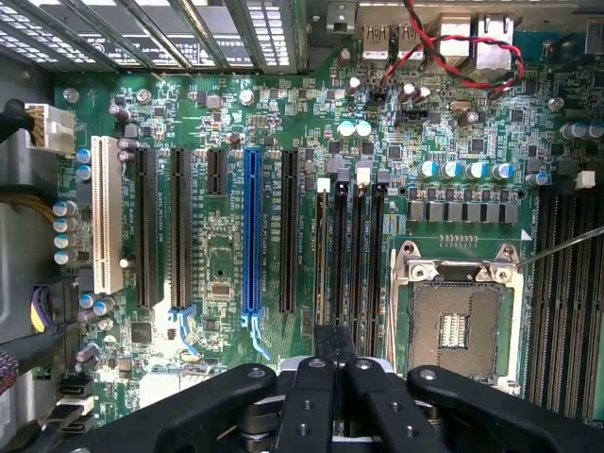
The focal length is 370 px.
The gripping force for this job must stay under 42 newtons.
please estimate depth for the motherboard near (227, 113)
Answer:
About 206mm from the camera.
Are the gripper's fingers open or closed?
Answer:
They look closed
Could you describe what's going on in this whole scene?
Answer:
A green circuit board full of long slots, chips and small components sits inside a metal case. There is a square metal-framed socket on the right, and a red wire loops near the top. A black mechanical gripper reaches in from the bottom edge.
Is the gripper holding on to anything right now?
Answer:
Nothing that can be seen
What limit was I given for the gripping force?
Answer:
The gripping force must stay under 42 newtons.
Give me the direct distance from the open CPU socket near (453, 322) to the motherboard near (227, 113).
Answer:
I get 174mm.
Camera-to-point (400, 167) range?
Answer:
About 206mm.
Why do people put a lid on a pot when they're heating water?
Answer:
A lid keeps the heat in, so the water boils sooner.
